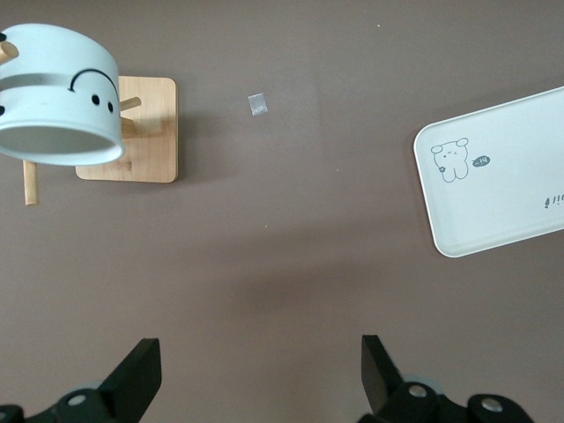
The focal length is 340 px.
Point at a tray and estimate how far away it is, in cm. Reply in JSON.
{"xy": [490, 163], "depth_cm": 54.1}
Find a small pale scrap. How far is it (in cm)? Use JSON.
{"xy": [257, 101], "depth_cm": 53.1}
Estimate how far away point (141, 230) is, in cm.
56.4
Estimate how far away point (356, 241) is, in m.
0.562
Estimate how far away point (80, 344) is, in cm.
59.5
